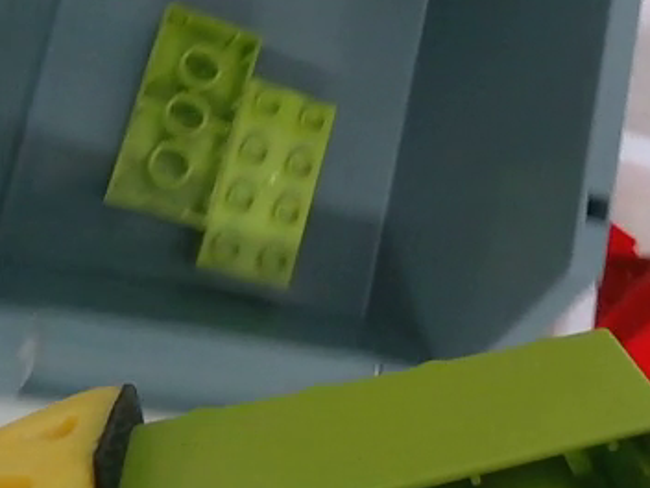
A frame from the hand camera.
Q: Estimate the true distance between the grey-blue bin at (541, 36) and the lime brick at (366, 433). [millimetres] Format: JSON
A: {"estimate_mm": 159}
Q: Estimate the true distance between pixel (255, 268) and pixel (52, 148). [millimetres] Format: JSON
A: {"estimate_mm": 75}
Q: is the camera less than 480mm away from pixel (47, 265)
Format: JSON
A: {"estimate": true}
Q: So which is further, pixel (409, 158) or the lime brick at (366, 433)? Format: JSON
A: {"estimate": "pixel (409, 158)"}
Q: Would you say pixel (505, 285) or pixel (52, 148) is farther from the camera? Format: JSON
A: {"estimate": "pixel (52, 148)"}
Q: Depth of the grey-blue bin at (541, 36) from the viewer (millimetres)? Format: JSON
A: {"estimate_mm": 205}
